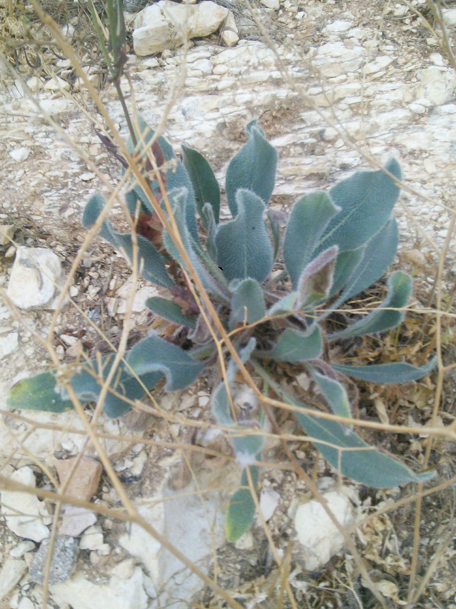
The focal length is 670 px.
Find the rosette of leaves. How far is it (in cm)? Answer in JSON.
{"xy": [255, 302], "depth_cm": 47.2}
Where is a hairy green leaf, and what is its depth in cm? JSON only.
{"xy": [349, 458], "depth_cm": 47.0}
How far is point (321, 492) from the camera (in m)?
0.518
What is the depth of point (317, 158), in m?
0.657
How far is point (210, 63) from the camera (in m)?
0.706
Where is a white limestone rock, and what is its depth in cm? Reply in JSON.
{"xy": [321, 529], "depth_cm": 50.9}
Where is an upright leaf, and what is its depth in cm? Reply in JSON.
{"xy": [172, 174], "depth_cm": 54.1}
